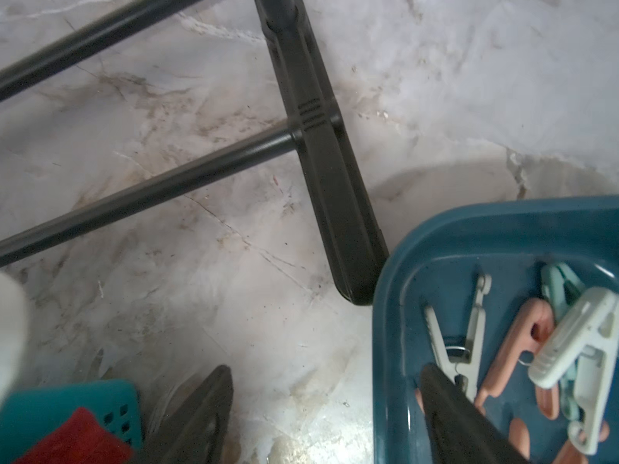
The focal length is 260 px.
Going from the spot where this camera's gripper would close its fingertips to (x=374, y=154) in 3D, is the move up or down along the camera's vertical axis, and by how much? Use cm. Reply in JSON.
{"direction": "up", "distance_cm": 10.5}

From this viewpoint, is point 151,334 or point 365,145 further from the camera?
point 151,334

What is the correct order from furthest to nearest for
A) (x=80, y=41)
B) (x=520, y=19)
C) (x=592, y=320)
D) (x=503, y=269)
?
(x=80, y=41), (x=520, y=19), (x=503, y=269), (x=592, y=320)

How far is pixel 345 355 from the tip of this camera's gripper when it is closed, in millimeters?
90

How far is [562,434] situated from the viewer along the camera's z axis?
13.5 centimetres

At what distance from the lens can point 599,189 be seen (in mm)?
153

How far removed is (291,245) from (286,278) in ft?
0.076

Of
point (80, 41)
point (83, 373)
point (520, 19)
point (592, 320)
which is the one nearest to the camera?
point (592, 320)

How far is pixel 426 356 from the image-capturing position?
162mm

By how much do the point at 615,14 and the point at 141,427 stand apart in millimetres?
444

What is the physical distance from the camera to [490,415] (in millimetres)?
147

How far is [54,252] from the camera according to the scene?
0.258 meters

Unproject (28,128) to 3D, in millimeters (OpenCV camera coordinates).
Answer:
(-293, -101, 293)

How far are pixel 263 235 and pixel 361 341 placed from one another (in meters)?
0.103

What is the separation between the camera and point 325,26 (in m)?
0.219

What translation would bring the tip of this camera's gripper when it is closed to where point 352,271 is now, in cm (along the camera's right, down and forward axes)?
(1.7, -2.9, 5.1)

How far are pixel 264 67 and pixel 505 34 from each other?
0.189 metres

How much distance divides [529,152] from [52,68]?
1.411ft

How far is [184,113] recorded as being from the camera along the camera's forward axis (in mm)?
243

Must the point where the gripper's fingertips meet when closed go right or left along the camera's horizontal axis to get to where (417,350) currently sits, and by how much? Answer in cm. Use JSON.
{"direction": "right", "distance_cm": 6.3}

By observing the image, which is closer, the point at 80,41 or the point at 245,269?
the point at 245,269

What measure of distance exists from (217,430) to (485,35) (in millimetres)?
273

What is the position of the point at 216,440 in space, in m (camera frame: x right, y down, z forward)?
(-0.030, 0.063, 0.087)

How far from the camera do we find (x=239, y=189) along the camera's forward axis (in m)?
0.219

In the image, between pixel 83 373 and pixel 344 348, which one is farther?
pixel 83 373

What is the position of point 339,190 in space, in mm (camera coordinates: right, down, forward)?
(18, -23, 154)

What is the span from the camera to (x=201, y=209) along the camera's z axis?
0.225 m
